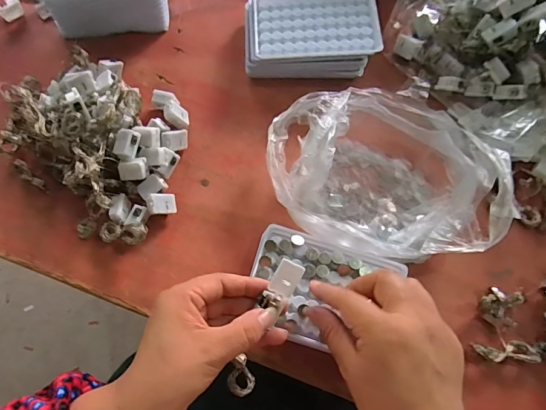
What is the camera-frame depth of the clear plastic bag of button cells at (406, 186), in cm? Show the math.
Edge pixels: (268, 140), (515, 215)
True span across the view ≈ 24.5 cm
Span in the image = √((515 − 268)² + (215 − 140)²) = 258 px
Focal length ≈ 400 px
Depth = focal length × true span / span in the image = 400 × 24.5 / 258 = 38.0 cm
